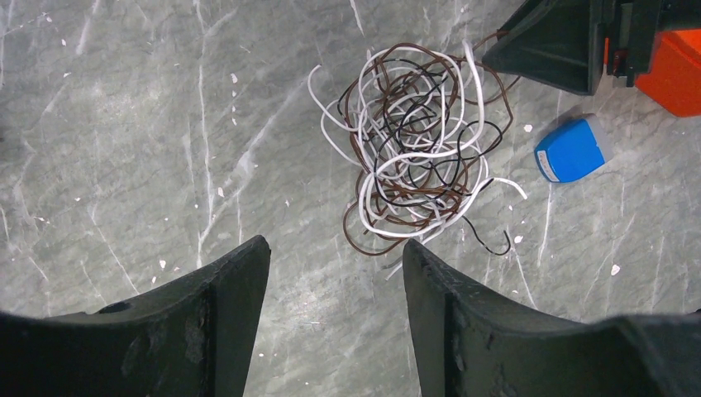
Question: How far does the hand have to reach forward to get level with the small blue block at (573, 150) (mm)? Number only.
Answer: 132

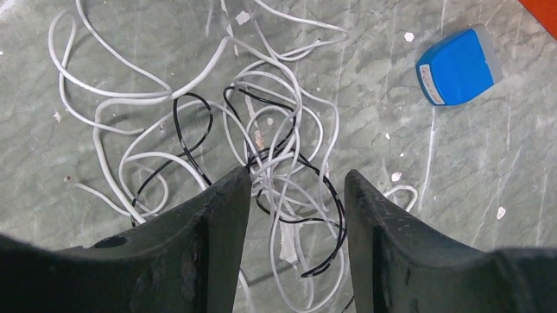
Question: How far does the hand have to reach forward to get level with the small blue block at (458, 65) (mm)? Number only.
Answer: 107

